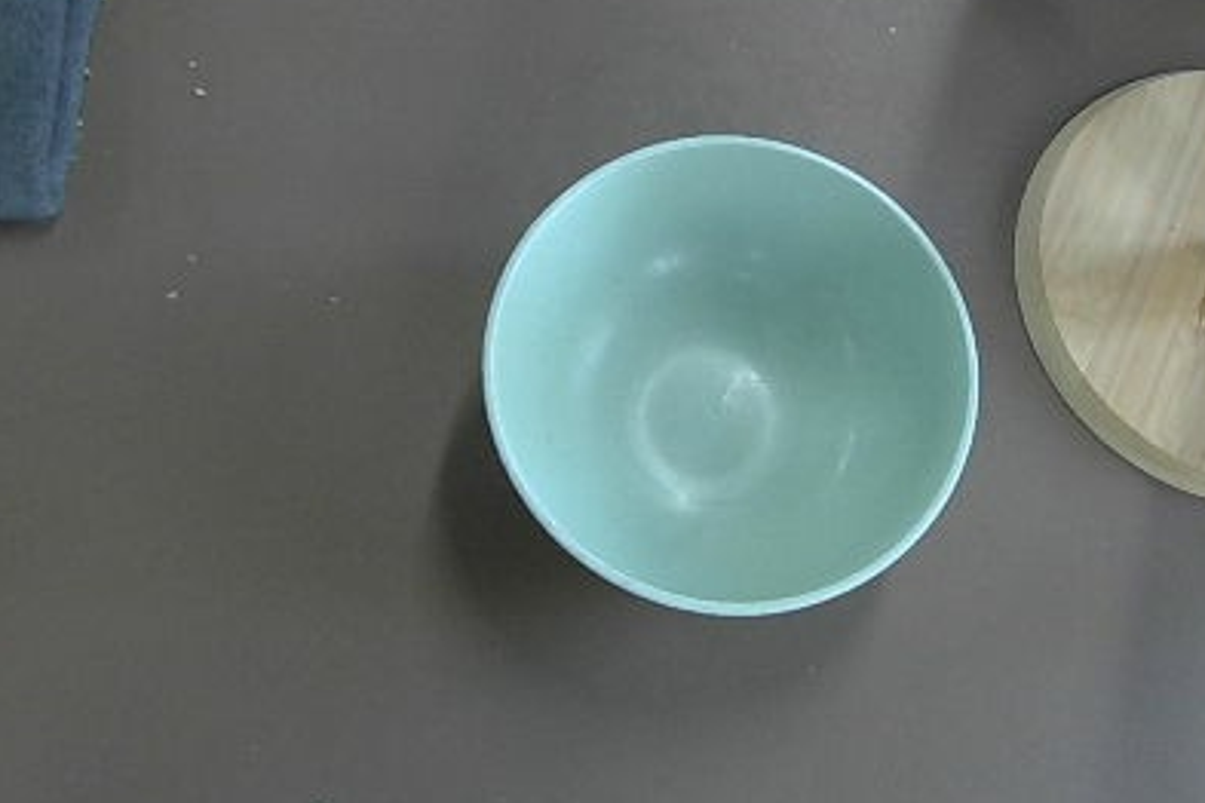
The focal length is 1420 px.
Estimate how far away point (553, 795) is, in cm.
39.3
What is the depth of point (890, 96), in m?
0.48
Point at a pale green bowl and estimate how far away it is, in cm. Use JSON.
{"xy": [734, 344], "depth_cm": 42.8}
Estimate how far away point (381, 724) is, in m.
0.39
